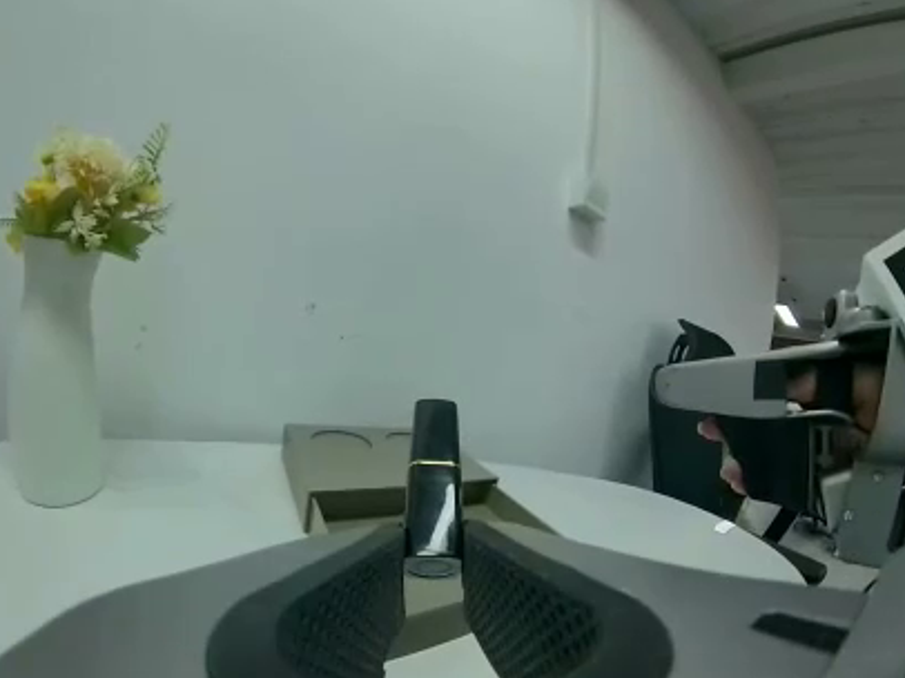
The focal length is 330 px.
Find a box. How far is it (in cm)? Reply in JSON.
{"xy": [344, 462], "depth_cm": 38.4}
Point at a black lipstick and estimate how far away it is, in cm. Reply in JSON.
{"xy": [435, 467], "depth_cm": 12.9}
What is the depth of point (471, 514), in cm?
40.7
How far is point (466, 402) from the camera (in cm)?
64.8
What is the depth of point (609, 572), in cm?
6.5
